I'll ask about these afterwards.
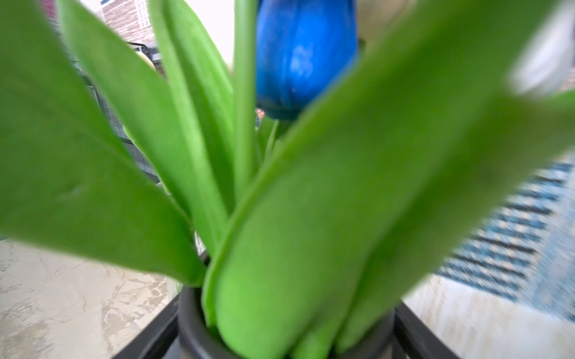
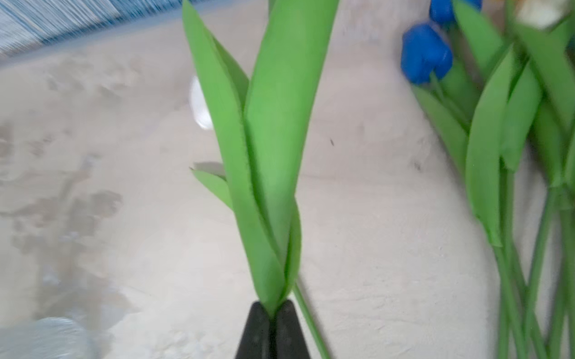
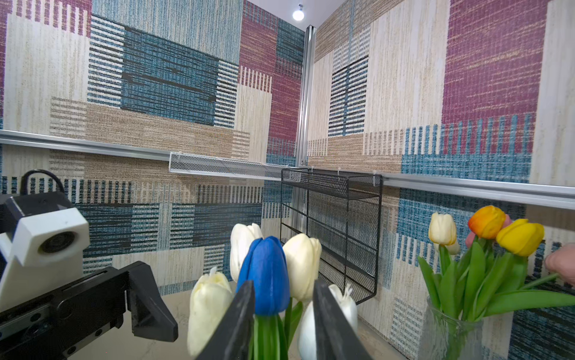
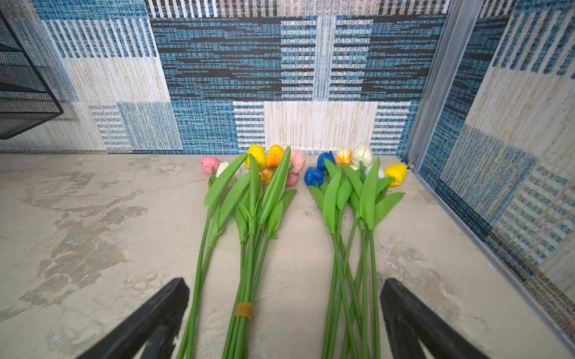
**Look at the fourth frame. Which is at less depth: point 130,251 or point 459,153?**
Point 130,251.

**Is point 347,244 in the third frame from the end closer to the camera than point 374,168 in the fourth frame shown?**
Yes.

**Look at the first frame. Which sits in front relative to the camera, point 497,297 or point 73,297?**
Point 497,297.

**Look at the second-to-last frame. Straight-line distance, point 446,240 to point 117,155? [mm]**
Approximately 781 mm.

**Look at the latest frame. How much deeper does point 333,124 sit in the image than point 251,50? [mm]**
Approximately 66 mm.

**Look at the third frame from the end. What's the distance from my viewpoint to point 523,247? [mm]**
Approximately 202 mm.

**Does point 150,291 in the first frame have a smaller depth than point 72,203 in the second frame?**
No.

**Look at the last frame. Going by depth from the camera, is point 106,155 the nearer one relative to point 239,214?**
No.

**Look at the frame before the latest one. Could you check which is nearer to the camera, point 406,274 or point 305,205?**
Point 406,274.

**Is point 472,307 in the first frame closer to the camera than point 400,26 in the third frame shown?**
Yes.

